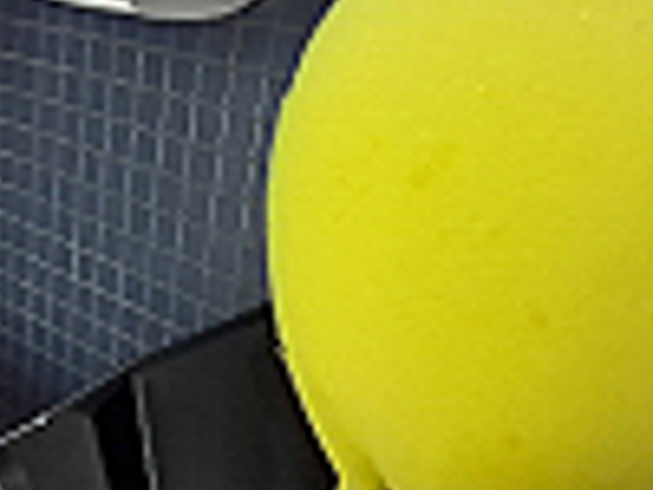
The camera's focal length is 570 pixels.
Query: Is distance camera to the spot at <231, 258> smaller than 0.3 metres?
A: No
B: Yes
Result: A
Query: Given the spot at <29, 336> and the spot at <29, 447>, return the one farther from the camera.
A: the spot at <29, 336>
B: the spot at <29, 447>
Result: A
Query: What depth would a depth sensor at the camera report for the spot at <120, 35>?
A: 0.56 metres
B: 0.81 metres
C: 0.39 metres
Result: B
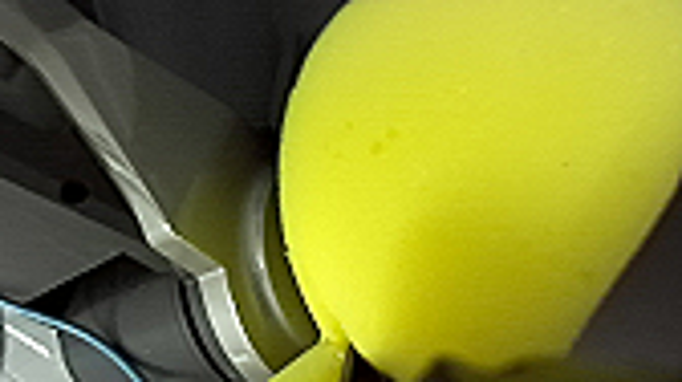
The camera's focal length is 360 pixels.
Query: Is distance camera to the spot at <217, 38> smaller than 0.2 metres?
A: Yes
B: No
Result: B
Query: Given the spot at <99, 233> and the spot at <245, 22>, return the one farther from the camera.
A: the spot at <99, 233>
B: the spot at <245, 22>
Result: B
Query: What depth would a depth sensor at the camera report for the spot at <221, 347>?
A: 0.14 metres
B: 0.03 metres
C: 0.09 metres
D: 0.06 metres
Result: A
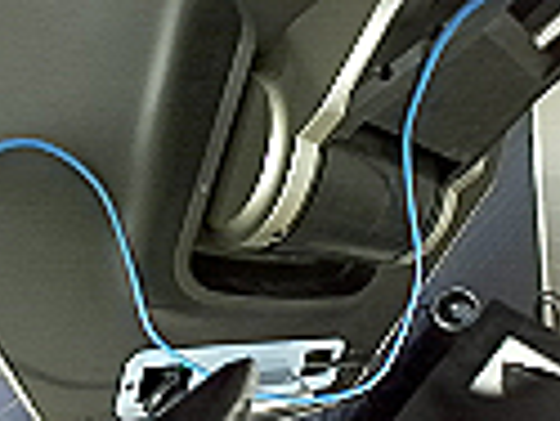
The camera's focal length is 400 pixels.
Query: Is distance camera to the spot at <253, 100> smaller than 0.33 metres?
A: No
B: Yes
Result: B
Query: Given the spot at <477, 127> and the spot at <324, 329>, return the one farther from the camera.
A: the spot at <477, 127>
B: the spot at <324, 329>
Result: B
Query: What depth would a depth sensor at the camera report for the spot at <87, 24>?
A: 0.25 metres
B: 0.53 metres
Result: A
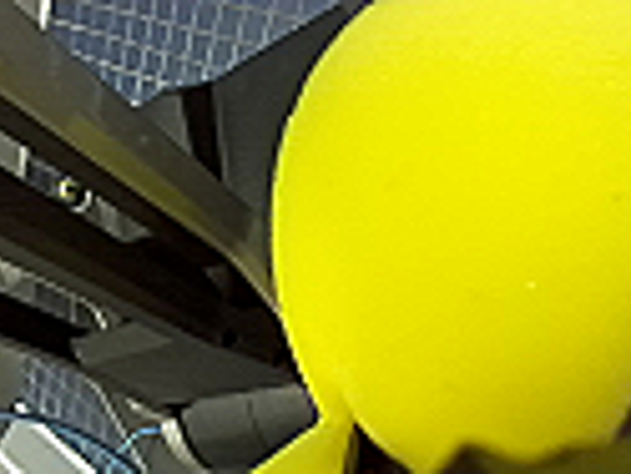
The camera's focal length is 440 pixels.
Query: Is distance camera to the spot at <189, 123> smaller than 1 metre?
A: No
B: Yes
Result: B
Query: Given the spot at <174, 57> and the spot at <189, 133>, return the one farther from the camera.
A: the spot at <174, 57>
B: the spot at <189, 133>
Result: A
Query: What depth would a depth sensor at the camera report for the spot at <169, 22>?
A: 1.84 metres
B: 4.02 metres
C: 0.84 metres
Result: C
